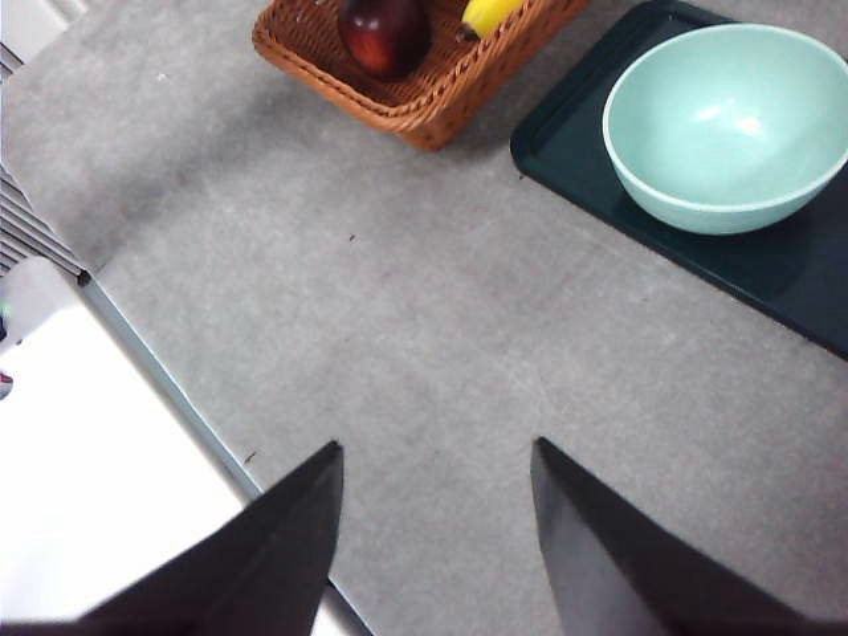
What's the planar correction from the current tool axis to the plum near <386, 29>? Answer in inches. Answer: Left 1.3 in, up 4.2 in
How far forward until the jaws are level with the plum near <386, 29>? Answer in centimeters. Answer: 35.1 cm
